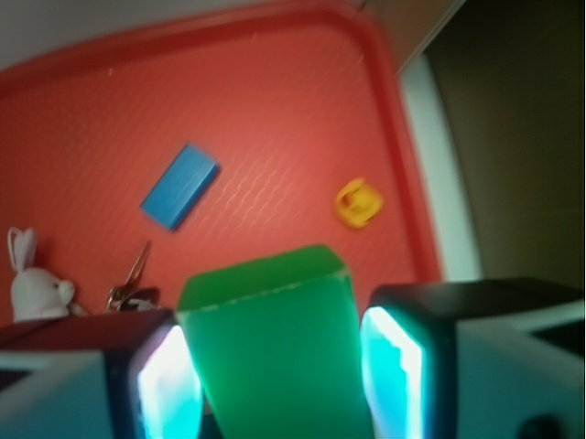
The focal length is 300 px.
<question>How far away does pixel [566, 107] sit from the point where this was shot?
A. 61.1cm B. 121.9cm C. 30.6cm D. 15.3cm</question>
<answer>D</answer>
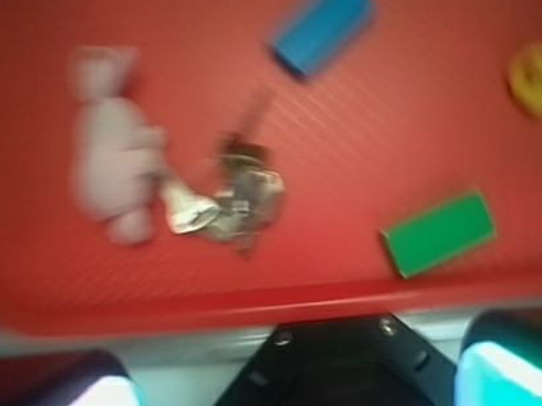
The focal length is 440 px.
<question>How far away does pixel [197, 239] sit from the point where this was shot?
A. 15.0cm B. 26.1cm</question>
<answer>B</answer>
